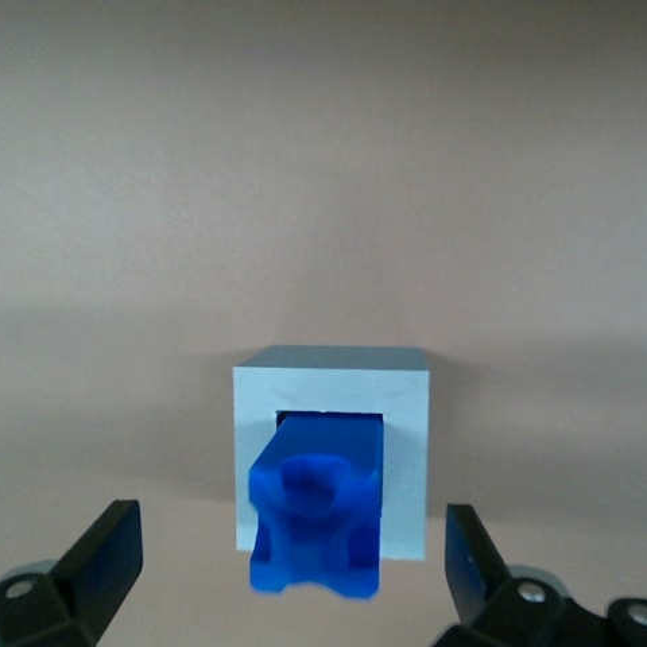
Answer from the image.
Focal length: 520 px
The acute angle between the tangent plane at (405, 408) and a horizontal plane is 2 degrees.
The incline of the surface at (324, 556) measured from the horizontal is 6 degrees.
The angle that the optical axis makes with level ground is 83 degrees.
